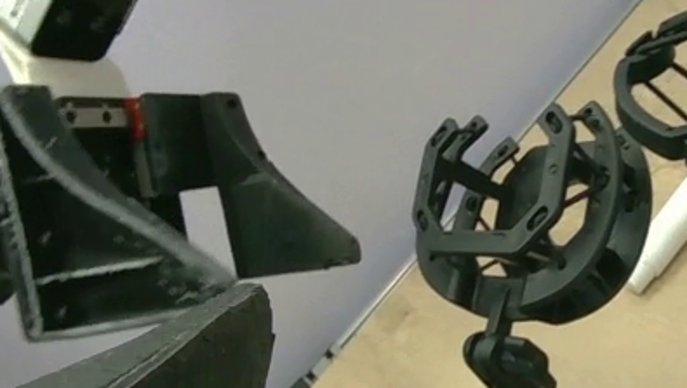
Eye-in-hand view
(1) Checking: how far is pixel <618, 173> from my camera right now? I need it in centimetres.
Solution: Maybe 26.7 centimetres.
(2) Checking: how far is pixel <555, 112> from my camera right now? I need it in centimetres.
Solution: Maybe 27.9 centimetres.
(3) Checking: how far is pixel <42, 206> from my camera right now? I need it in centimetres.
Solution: Maybe 32.3 centimetres.
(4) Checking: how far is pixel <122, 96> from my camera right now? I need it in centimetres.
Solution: Maybe 38.9 centimetres.
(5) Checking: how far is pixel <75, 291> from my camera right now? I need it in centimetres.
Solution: Maybe 32.3 centimetres.
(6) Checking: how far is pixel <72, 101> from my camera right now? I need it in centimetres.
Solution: Maybe 36.2 centimetres.
